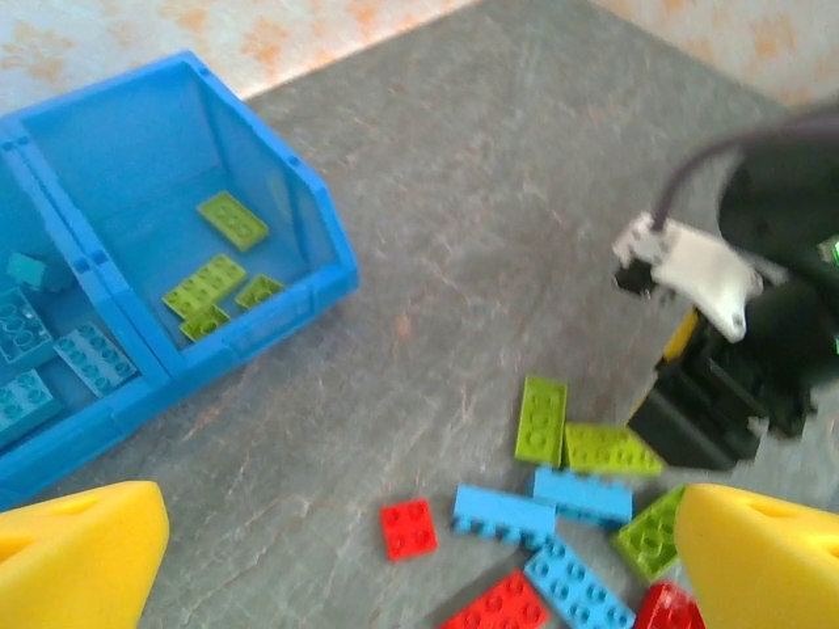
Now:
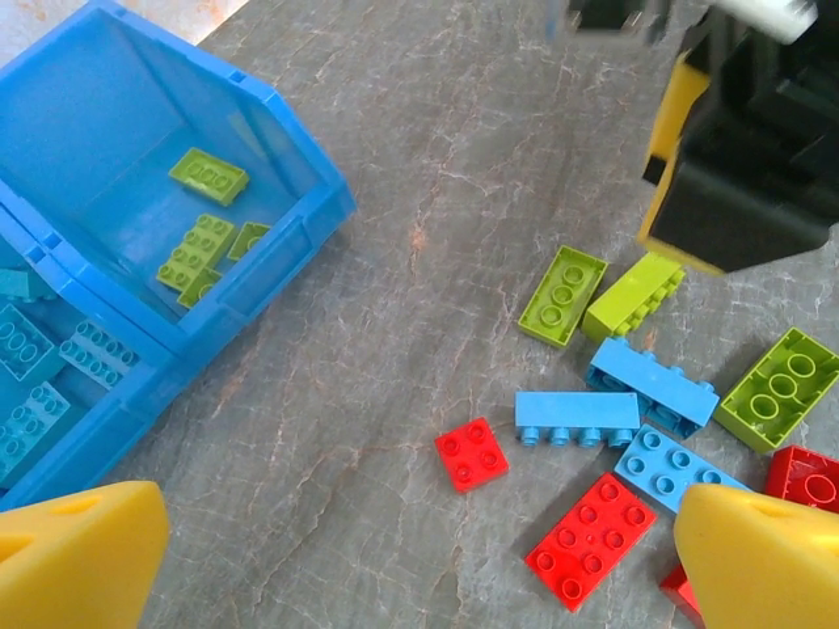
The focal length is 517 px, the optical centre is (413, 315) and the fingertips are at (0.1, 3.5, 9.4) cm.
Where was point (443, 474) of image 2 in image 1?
[379, 541]
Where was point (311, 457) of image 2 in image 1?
[265, 499]
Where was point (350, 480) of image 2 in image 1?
[296, 528]
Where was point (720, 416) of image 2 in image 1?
[616, 543]
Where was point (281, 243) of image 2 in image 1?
[290, 304]
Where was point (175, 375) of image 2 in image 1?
[165, 397]
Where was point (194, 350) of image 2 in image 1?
[189, 379]
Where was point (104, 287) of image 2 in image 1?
[133, 309]
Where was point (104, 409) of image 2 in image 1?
[93, 413]
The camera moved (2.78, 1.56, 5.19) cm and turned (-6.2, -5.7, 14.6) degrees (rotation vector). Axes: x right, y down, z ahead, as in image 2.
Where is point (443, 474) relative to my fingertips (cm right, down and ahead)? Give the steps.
Match in image 1: (379, 541)
Lens distortion: small
Corrected for the turn = (379, 541) rotated by (6.2, 5.7, -14.6) degrees = (479, 473)
Shift in x = 479 - 443 = 36 px
Pixels from centre = 479 - 413 = 66 px
Depth = (focal length * move right - pixels from centre * move ahead) / shift = (517 * 2.78 - 66 * 5.19) / 36 = (1437.26 - 342.54) / 36 = 1094.72 / 36 = 30.4 cm
Right of the camera = (x - centre x) * depth / focal length = (443 - 413) * 30.4 / 517 = 1.8 cm
Down from the camera = (y - centre y) * depth / focal length = (474 - 315) * 30.4 / 517 = 9.3 cm
From the fingertips = (right, down, depth) - fingertips = (1.8, 9.3, 30.4) - (0.1, 3.5, 9.4) = (1.7, 5.8, 21.0) cm
Between the fingers? no
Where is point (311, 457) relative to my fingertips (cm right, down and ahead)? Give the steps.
Match in image 1: (265, 499)
Lens distortion: small
Corrected for the turn = (265, 499) rotated by (6.2, 5.7, -14.6) degrees = (364, 459)
Shift in x = 364 - 311 = 53 px
Pixels from centre = 364 - 413 = -49 px
Depth = (focal length * move right - pixels from centre * move ahead) / shift = (517 * 2.78 - (-49) * 5.19) / 53 = (1437.26 - (-254.31)) / 53 = 1691.57 / 53 = 31.9 cm
Right of the camera = (x - centre x) * depth / focal length = (311 - 413) * 31.9 / 517 = -6.3 cm
Down from the camera = (y - centre y) * depth / focal length = (457 - 315) * 31.9 / 517 = 8.8 cm
From the fingertips = (right, down, depth) - fingertips = (-6.3, 8.8, 31.9) - (0.1, 3.5, 9.4) = (-6.4, 5.3, 22.5) cm
Between the fingers? no
